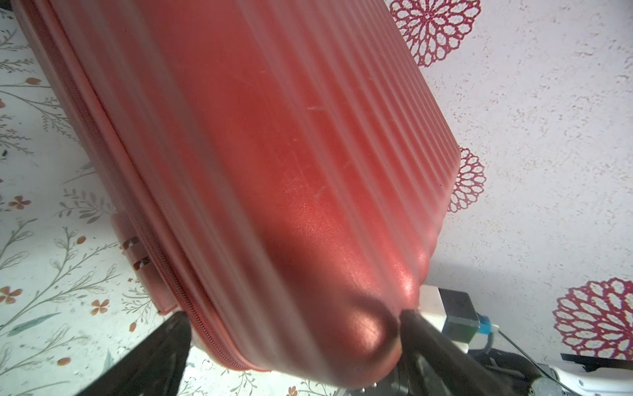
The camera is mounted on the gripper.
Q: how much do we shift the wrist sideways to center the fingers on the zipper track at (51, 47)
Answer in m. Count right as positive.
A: -0.112
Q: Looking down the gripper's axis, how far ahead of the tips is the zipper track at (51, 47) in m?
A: 0.054
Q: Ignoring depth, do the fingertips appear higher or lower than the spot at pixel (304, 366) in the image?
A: higher
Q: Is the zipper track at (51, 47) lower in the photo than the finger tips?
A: no
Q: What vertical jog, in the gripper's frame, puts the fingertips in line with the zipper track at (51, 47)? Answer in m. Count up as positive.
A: 0.100
